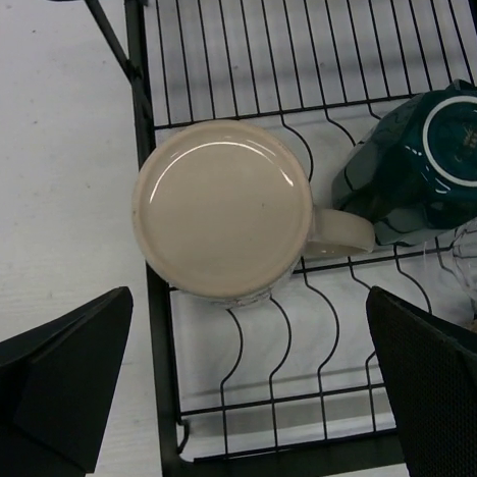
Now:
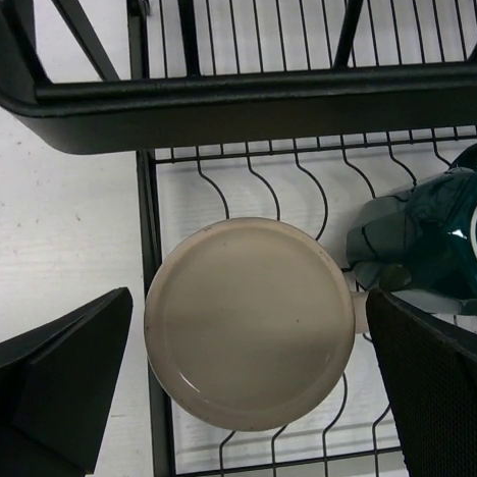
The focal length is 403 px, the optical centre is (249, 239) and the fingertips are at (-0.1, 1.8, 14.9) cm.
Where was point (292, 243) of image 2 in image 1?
[257, 142]
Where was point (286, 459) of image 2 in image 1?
[284, 395]
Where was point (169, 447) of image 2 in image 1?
[173, 390]
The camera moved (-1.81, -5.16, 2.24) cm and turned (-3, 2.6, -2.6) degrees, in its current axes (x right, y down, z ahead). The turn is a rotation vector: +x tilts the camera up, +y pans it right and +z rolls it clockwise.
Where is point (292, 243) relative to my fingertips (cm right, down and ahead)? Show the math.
In image 1: (257, 142)
Lens distortion: small
With the camera's turn undone = (257, 142) rotated by (3, -2.6, 2.6) degrees = (244, 119)
Disparity in y = 119 - 243 = -124 px
Pixels from centre = 119 - 239 = -120 px
Depth = (focal length * move down - pixels from centre * move ahead) / disparity = (403 * (-5.16) - (-120) * 2.24) / (-124) = (-2079.48 - (-268.8)) / (-124) = -1810.68 / (-124) = 14.6 cm
Right of the camera = (x - centre x) * depth / focal length = (292 - 249) * 14.6 / 403 = 1.6 cm
Down from the camera = (y - centre y) * depth / focal length = (243 - 239) * 14.6 / 403 = 0.1 cm
From the fingertips = (right, down, depth) - fingertips = (1.6, 0.1, 14.6) - (-0.1, 1.8, 14.9) = (1.7, -1.7, -0.3) cm
Between the fingers? maybe
